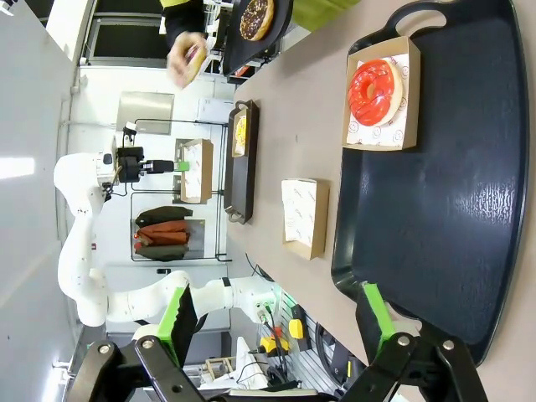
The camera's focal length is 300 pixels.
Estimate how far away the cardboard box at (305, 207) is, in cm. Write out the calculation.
True size ~ 15.6 cm
Edge pixels: (305, 178), (305, 258)
Size in the image = 258 - 178 = 80 px
Distance = focal length * true size / size in the image = 300 * 15.6 / 80 = 58.5 cm
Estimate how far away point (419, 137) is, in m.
0.34
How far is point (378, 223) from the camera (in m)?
0.41
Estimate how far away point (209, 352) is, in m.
4.70
